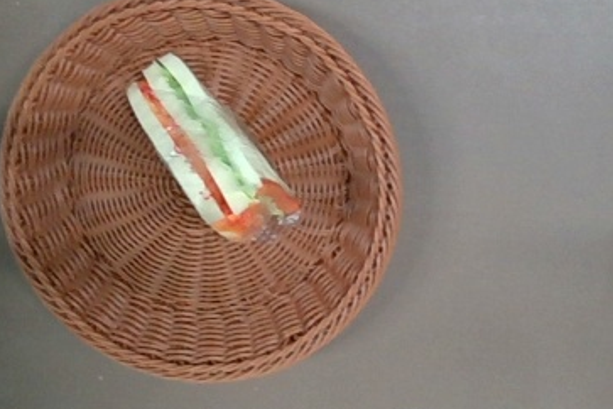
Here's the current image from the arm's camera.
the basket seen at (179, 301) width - 292 mm
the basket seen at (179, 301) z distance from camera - 521 mm
